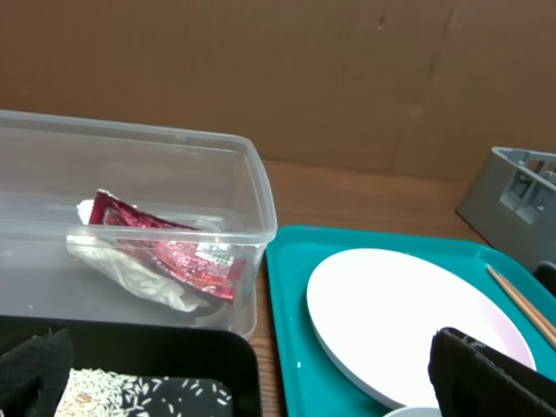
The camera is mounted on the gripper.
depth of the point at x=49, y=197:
38.5 centimetres.
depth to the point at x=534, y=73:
60.7 centimetres.
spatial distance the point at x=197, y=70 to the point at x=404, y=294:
41.4 centimetres.
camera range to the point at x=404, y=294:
37.7 centimetres.
